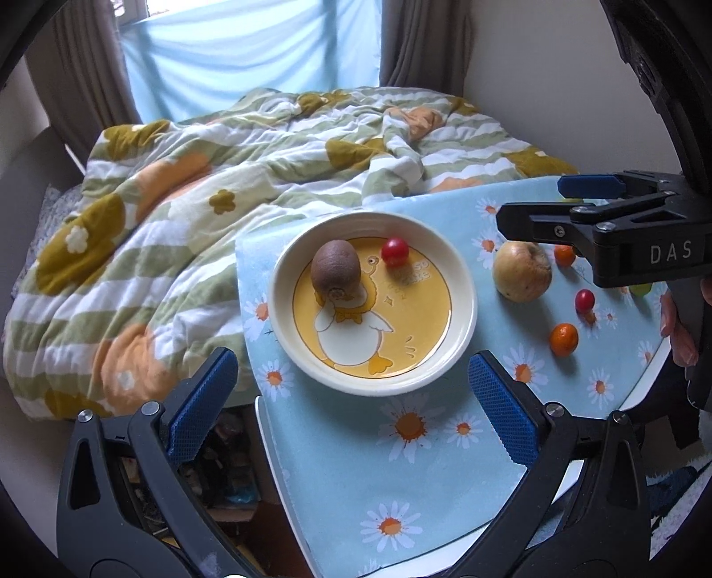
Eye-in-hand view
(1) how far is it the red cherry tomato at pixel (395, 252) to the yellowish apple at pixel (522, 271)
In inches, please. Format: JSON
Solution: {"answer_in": 5.3}
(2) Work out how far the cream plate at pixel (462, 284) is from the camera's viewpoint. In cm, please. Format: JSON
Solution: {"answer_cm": 26.6}
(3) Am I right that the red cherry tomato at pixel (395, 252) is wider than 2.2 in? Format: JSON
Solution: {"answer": false}
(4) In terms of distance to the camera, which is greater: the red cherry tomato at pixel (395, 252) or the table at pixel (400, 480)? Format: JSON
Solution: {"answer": "red cherry tomato"}
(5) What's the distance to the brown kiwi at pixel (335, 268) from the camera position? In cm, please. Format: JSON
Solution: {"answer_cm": 25.6}
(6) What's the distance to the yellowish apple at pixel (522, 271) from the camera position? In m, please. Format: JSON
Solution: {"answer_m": 0.241}
